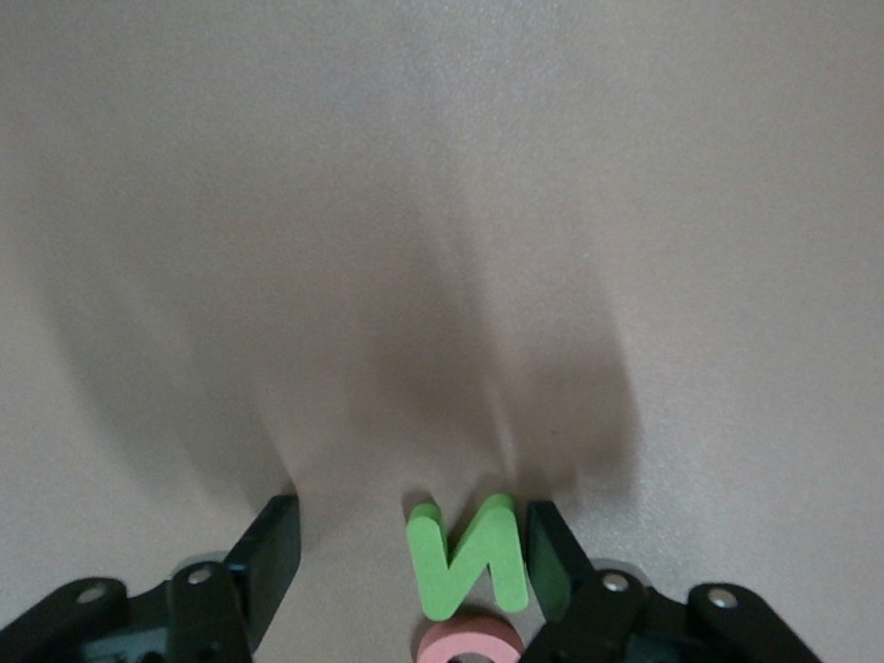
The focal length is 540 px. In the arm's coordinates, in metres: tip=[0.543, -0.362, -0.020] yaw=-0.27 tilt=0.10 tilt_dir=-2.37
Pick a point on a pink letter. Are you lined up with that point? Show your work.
Pink letter: pixel (470, 642)
Going straight down, the gripper lands at: (412, 539)
Offset right in the image: about 0.018 m
Offset up in the image: about -0.021 m
Image right, in the arm's axes = (cos(yaw), sin(yaw)) = (cos(-0.27), sin(-0.27)) = (0.964, -0.267)
Image up, in the arm's axes = (-sin(yaw), cos(yaw)) = (0.267, 0.964)
Move = offset right * image right + offset up * image up = 0.018 * (0.964, -0.267) + (-0.021) * (0.267, 0.964) = (0.012, -0.025) m
Target = tip + move = (0.543, -0.362) + (0.012, -0.025) = (0.555, -0.387) m
Distance to move = sqrt(0.012^2 + (-0.025)^2) = 0.028 m
Lined up (within 0.02 m)? 0.028 >= 0.02, so no
